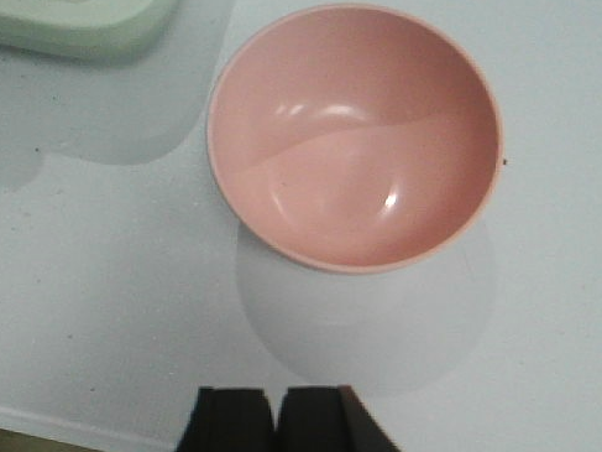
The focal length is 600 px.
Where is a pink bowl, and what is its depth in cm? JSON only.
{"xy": [355, 129], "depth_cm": 31.5}
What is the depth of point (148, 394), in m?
0.296
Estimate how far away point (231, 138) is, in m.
0.304
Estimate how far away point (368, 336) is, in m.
0.303
